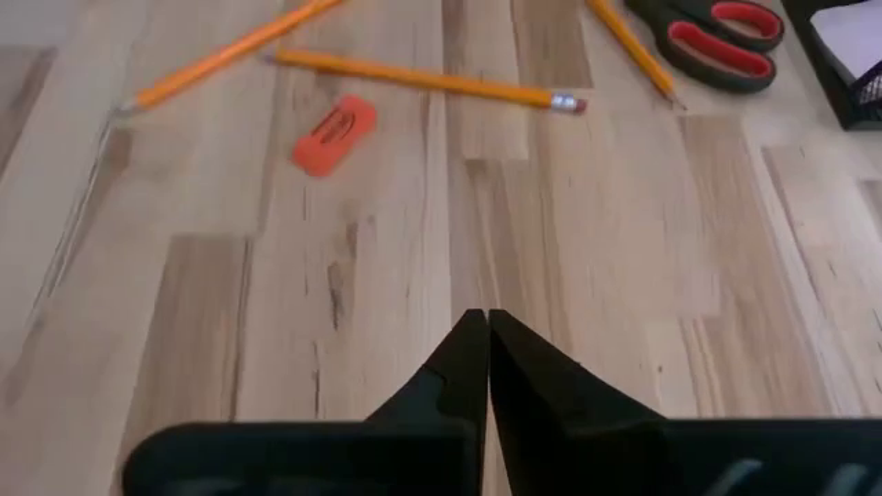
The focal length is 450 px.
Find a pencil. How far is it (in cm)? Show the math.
Position in the image: (534, 97)
Edge pixels: (276, 53), (586, 106)
Size in the image = √((586 − 276)² + (106 − 53)²) = 314 px
Real size ≈ 17.6 cm
Depth = focal length × real size / size in the image = 450 × 17.6 / 314 = 25.2 cm
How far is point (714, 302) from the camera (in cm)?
20.8
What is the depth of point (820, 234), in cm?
22.5
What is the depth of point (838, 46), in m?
0.26
